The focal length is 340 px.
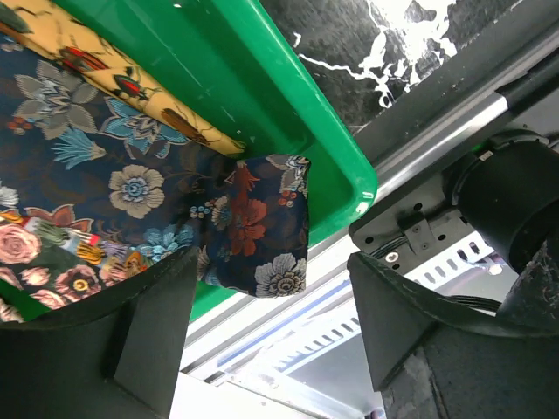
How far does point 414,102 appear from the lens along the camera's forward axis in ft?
0.674

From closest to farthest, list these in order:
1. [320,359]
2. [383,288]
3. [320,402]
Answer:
[383,288], [320,359], [320,402]

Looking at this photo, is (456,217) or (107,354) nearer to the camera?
(107,354)

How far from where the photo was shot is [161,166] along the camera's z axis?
18.4 cm

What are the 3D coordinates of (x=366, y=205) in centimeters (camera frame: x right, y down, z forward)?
(4.3, -0.4, 17.0)

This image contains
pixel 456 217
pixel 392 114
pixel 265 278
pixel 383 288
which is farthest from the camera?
pixel 456 217

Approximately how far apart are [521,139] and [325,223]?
144 mm

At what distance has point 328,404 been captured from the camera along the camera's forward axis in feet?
1.345

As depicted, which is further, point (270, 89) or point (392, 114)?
point (392, 114)

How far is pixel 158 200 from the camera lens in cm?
18.6

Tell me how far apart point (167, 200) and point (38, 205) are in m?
0.060

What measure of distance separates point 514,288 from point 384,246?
110 millimetres

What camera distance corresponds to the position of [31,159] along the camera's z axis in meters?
0.159

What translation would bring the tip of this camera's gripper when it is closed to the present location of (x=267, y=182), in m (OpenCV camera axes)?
(-0.004, -0.034, 0.012)

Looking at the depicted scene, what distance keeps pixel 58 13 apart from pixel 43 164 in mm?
68

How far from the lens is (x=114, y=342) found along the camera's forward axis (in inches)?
2.90

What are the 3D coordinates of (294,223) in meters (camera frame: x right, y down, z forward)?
(0.006, 0.005, 0.154)

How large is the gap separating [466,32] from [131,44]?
178mm

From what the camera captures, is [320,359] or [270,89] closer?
[270,89]

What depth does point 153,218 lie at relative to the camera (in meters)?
0.185

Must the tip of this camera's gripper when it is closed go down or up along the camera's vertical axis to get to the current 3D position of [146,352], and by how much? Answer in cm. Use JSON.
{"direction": "down", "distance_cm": 1.9}

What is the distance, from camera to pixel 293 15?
0.175m

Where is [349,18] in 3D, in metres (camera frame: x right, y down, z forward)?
(0.036, -0.102, 0.177)

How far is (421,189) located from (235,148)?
0.132 metres

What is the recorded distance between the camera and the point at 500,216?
191 millimetres

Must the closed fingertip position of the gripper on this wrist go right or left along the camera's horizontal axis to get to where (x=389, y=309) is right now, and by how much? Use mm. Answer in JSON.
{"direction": "right", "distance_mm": 35}

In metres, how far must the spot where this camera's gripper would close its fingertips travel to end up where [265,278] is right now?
0.012
